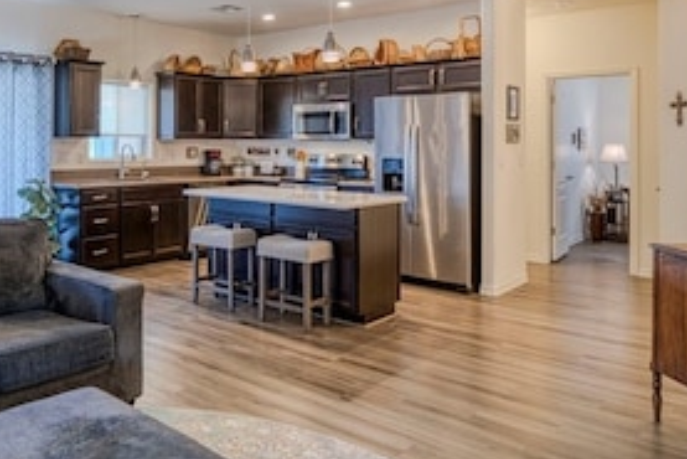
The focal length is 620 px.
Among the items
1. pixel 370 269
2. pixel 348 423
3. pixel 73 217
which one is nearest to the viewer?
pixel 348 423

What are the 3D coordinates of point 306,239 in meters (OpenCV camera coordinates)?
(-0.33, 0.05, 4.82)

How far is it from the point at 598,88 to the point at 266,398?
25.9 feet

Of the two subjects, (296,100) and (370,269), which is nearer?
(370,269)

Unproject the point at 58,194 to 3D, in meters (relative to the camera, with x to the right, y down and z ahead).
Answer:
(-2.85, -0.33, 5.70)

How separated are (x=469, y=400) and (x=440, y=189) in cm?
272

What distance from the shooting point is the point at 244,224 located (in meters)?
5.22

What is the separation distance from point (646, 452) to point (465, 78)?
150 inches

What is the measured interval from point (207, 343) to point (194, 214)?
310 cm

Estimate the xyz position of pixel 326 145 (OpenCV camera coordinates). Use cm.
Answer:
(-27, -106, 758)

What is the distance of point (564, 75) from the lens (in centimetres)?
729

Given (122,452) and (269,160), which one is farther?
(269,160)

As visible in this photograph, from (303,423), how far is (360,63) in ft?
15.1

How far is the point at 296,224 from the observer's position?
16.3 ft

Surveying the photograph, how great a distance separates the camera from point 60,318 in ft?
9.50

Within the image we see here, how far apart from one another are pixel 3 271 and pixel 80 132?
135 inches

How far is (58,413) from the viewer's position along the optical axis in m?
1.89

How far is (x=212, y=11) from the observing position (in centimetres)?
639

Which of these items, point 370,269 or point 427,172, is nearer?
point 370,269

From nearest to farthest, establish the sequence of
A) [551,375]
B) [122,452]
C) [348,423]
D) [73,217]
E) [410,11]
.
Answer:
1. [122,452]
2. [348,423]
3. [551,375]
4. [73,217]
5. [410,11]

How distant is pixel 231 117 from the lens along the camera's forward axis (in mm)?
7615

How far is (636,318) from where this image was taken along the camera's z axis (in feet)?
17.8

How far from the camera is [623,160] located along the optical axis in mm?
9649
